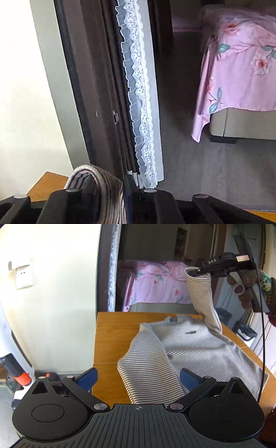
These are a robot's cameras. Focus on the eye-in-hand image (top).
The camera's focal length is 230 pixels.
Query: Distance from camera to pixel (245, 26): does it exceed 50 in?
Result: no
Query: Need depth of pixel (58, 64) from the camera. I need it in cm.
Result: ~52.2 cm
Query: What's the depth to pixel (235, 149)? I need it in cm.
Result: ~122.7 cm
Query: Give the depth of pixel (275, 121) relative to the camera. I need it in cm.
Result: ~107.1 cm
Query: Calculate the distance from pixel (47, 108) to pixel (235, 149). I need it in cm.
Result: ~105.2 cm
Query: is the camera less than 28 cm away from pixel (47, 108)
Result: no
